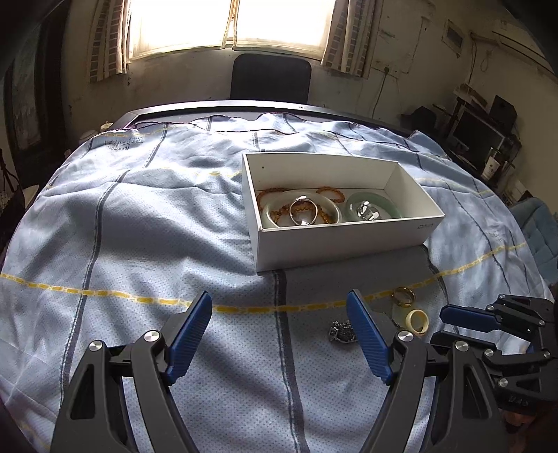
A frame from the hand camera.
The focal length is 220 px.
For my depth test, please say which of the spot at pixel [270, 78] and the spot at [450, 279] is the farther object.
The spot at pixel [270, 78]
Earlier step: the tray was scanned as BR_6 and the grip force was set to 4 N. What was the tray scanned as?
The tray was scanned as BR_6.
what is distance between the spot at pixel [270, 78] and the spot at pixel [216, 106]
About 0.748 metres
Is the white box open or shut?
The white box is open.
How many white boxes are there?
Just one.
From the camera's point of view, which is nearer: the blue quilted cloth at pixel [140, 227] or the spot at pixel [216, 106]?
The blue quilted cloth
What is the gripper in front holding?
It isn't holding anything.
